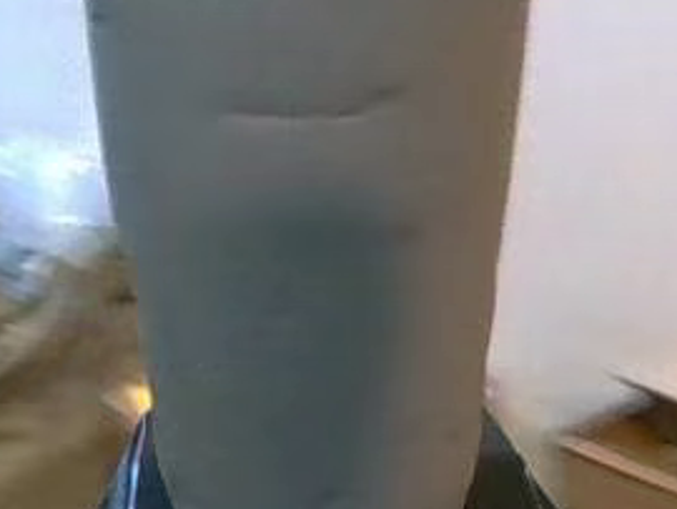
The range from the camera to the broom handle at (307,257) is 5.8 cm.
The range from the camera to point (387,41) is 5.5 cm.
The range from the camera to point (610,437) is 99.9 cm.
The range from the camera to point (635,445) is 99.4 cm.
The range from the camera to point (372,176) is 5.8 cm.
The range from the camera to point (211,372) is 6.0 cm.
